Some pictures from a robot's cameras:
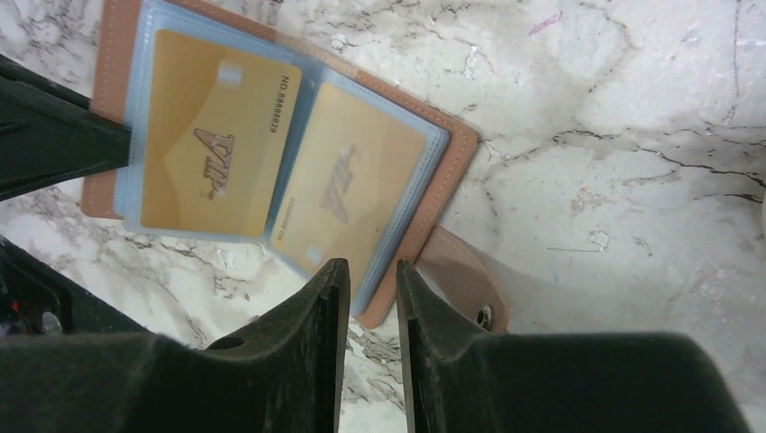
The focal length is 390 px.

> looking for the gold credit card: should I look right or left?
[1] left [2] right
1
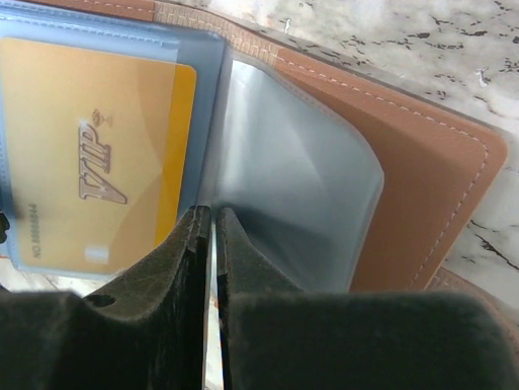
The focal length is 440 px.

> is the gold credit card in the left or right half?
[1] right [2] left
2
